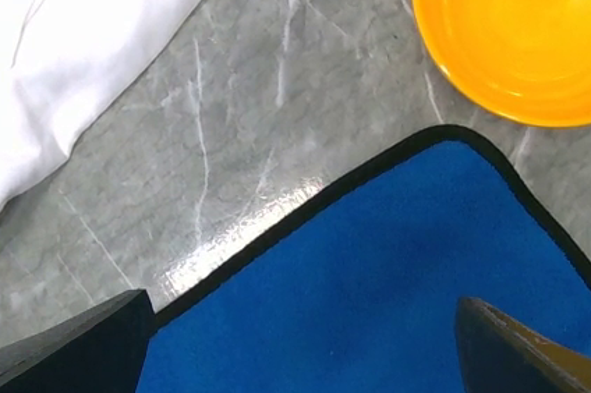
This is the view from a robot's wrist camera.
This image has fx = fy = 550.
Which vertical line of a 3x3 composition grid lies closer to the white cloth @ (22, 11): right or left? left
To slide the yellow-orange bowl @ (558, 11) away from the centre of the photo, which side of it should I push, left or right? left
